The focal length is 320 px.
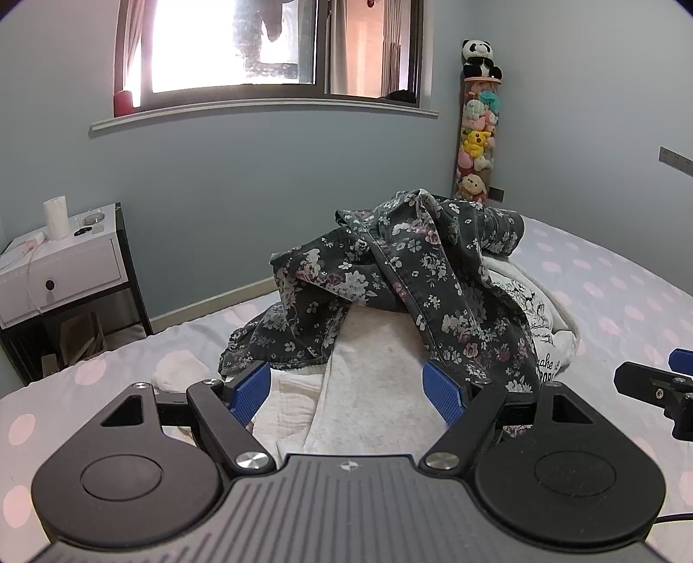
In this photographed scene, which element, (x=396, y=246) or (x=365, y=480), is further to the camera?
(x=396, y=246)

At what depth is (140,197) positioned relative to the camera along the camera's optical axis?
38.22 inches

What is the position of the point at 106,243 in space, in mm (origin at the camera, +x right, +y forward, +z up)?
(-584, 631, 113)

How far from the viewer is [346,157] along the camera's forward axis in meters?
1.486

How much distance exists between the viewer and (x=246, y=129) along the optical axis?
3.724 feet

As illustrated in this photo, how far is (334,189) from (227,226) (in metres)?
0.552

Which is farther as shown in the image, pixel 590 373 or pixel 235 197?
pixel 235 197

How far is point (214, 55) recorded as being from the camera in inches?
37.39

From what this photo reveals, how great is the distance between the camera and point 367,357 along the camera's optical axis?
0.353 m

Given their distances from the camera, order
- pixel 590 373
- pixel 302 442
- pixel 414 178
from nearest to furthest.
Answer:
pixel 302 442 → pixel 590 373 → pixel 414 178

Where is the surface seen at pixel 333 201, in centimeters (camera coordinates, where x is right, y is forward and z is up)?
(-6.4, 155.4, 43.1)

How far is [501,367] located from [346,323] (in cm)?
19.4

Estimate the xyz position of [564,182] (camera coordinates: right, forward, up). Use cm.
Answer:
(124.7, 149.3, 61.4)

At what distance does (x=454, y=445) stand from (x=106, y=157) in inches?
48.15

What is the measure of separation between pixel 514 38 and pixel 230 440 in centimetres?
229.3

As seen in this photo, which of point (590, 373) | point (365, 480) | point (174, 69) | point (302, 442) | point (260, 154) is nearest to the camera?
point (365, 480)

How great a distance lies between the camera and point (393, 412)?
0.317 m

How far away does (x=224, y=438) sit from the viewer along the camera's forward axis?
0.068 metres

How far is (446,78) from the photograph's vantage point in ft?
5.246

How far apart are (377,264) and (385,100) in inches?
58.83

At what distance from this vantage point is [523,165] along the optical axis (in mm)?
1676

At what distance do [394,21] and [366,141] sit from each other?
0.826 metres

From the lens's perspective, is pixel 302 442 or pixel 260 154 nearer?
pixel 302 442
